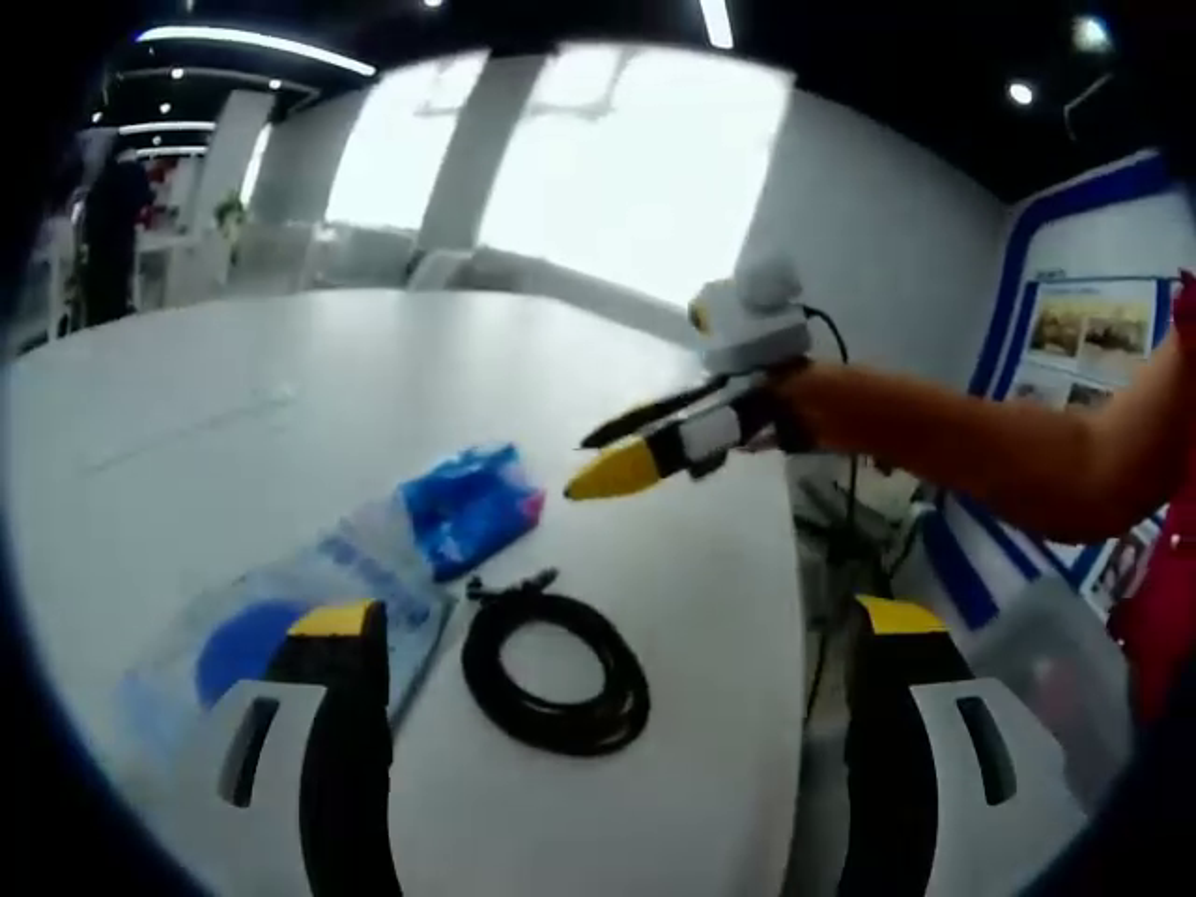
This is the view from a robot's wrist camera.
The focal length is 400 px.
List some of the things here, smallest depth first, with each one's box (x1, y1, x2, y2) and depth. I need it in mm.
- coiled black cable: [462, 572, 650, 757]; 171 mm
- blue plastic package: [396, 443, 544, 581]; 296 mm

